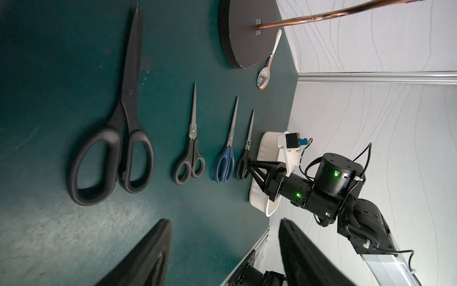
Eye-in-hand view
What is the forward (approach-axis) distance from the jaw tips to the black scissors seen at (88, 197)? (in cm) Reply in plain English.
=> The gripper's remaining advance to be level with the black scissors seen at (88, 197) is 4 cm.
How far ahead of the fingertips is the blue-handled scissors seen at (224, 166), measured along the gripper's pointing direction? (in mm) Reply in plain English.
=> The remaining forward travel before the fingers are even with the blue-handled scissors seen at (224, 166) is 201 mm.
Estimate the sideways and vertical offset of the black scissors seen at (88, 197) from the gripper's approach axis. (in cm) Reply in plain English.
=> The sideways and vertical offset from the gripper's axis to the black scissors seen at (88, 197) is 12 cm left and 2 cm down.
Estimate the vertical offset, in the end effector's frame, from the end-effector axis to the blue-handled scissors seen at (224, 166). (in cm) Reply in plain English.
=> The gripper's vertical error to the blue-handled scissors seen at (224, 166), expressed in its own frame, is 10 cm down.
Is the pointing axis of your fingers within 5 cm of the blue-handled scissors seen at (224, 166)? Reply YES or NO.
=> NO.
